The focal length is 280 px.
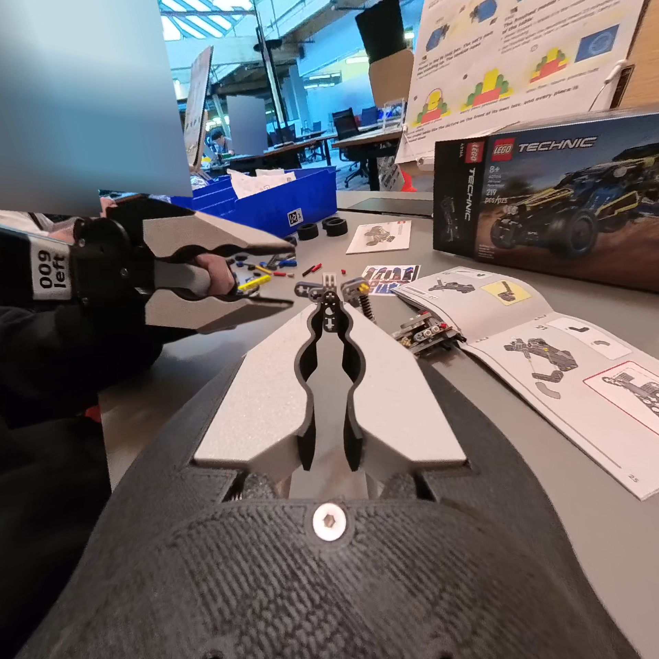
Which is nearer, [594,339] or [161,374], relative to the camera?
[594,339]

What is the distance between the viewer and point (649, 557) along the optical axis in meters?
0.12

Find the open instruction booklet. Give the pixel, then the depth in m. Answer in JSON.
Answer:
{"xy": [534, 356], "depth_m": 0.219}

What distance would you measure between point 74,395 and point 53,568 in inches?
8.74

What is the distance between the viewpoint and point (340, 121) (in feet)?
13.03

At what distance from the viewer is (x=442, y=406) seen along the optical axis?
0.252 ft

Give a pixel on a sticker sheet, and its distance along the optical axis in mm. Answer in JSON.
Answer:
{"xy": [390, 280], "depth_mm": 374}

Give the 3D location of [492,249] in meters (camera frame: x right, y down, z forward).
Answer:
(0.203, -0.100, 0.344)

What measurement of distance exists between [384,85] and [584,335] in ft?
7.16

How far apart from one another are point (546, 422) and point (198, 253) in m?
0.26

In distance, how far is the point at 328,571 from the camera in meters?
0.04

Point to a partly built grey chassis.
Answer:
(424, 330)

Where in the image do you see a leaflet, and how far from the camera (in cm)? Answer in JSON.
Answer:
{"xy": [380, 235], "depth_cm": 50.7}

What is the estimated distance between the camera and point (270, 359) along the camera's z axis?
0.306 feet

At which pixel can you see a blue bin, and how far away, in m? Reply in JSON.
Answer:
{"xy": [278, 203], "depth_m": 0.577}

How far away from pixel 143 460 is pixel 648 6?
0.55 metres

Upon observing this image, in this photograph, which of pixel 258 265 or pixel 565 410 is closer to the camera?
pixel 565 410

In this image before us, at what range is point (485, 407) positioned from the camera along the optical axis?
0.20 meters

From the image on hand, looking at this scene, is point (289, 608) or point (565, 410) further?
point (565, 410)

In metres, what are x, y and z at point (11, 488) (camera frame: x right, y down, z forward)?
(-0.190, 0.095, 0.166)

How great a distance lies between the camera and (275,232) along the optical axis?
1.975 ft

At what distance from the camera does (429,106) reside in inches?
17.85
